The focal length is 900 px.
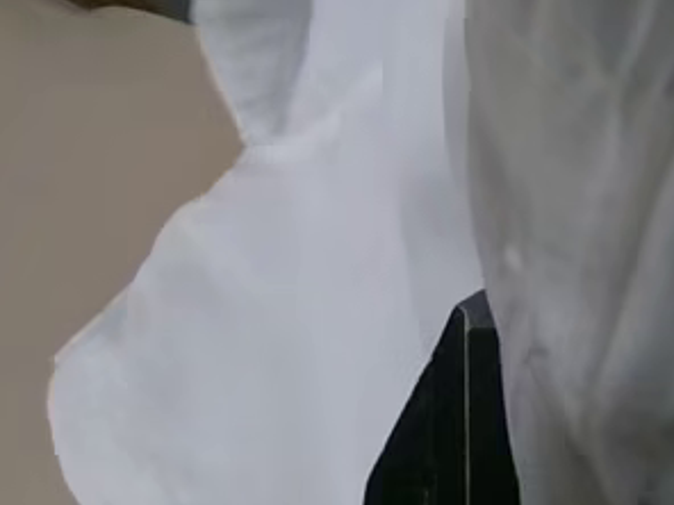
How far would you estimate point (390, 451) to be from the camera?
0.071 meters

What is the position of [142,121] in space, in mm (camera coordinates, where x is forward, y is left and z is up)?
(390, 78, 54)

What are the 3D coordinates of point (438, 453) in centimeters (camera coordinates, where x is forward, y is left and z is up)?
(6.8, -0.8, -1.5)

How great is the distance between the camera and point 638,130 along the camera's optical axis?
2.89 inches

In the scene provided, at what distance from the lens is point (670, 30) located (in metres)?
0.072

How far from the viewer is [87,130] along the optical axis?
1.326 ft

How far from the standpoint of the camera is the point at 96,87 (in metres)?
0.409

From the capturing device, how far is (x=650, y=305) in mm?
71

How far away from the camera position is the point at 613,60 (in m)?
0.074

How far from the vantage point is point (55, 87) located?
16.59 inches

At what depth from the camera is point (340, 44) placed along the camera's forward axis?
20.3 cm
